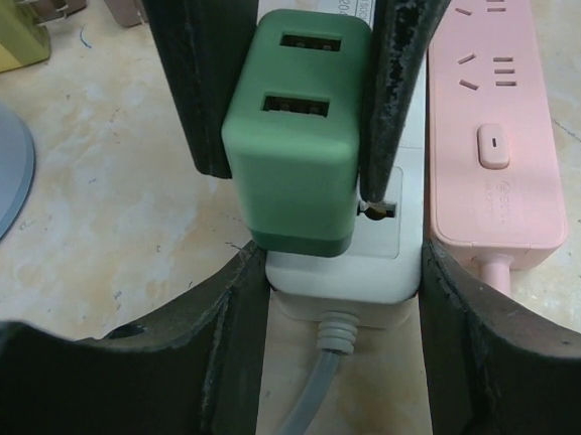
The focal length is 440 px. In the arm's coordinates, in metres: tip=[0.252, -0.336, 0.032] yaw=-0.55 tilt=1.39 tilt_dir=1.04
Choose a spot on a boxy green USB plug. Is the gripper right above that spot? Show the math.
Boxy green USB plug: pixel (292, 120)
Going straight down, the gripper lands at: (345, 249)
Error right in the picture ≈ -0.003 m
Error up in the picture ≈ -0.007 m, ignoring height (the point only appears above the landing spot because of the viewpoint)
Picture right, in the arm's axes = (cos(yaw), sin(yaw)) = (cos(-0.55), sin(-0.55)) = (0.853, -0.523)
Picture up, in the arm's axes = (-sin(yaw), cos(yaw)) = (0.523, 0.853)
Move = error right × picture right + error up × picture up = -0.003 × (0.853, -0.523) + (-0.007) × (0.523, 0.853) = (-0.006, -0.004) m
Target = tip + move = (0.252, -0.336) + (-0.006, -0.004) = (0.246, -0.340) m
Distance to move = √((-0.006)² + (-0.004)²) = 0.007 m
Lined up (within 0.02 m)? 0.007 < 0.02, so yes
